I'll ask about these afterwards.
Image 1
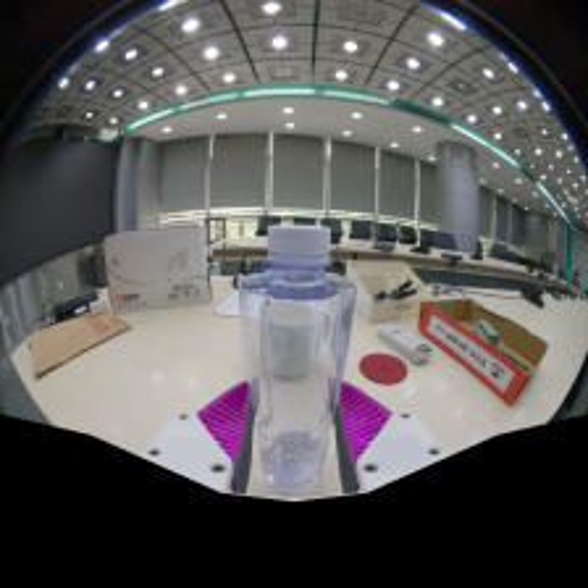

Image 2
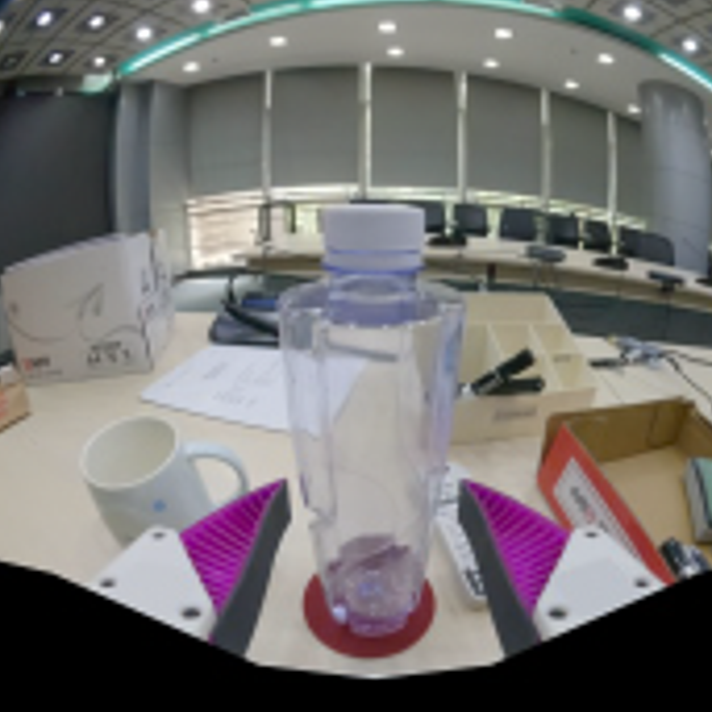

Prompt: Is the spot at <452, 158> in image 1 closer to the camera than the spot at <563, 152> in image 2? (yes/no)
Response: Yes

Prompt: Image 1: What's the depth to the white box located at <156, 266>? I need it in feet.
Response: 1.8ft

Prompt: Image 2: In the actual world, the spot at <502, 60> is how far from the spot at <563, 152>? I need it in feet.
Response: 6.0ft

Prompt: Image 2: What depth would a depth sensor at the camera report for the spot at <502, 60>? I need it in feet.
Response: 10.0ft

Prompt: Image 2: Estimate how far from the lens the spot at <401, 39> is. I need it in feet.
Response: 9.4ft

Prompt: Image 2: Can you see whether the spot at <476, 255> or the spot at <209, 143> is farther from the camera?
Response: The spot at <209, 143>

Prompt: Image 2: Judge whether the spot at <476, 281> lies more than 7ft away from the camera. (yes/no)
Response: No

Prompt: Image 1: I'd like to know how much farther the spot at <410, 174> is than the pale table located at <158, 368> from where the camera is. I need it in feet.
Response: 15.3ft

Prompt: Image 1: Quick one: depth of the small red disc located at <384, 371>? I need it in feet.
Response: 1.2ft

